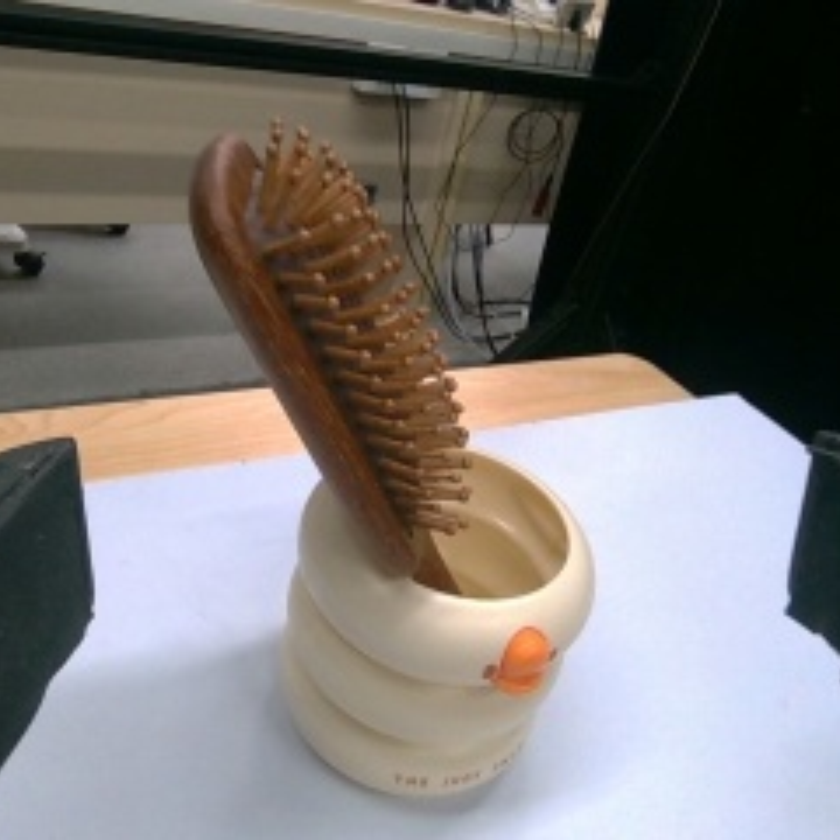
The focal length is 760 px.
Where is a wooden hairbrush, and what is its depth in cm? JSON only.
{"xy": [302, 260], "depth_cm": 17.4}
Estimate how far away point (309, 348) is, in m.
0.18
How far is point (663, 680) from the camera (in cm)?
34.2
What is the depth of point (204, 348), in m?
1.69
